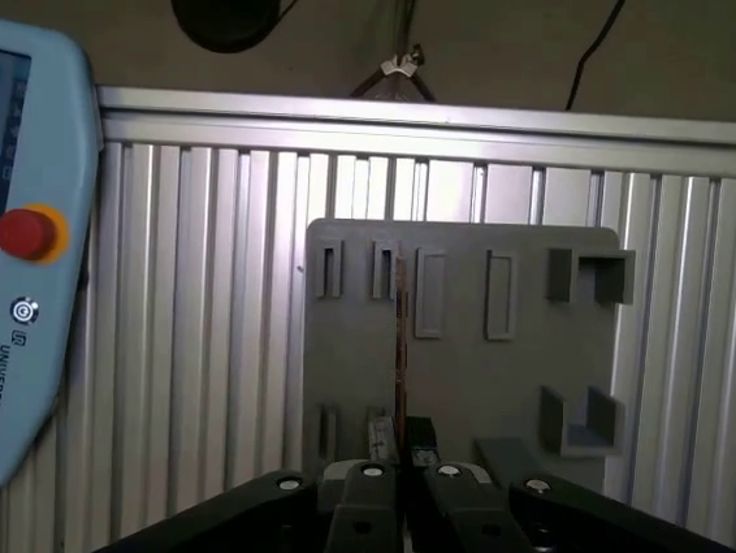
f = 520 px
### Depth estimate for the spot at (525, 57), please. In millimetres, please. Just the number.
1127

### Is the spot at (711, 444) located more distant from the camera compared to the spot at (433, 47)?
No.

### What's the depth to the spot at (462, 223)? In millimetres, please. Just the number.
339

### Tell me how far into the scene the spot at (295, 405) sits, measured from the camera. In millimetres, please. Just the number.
352

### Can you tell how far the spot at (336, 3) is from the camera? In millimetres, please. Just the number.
1119

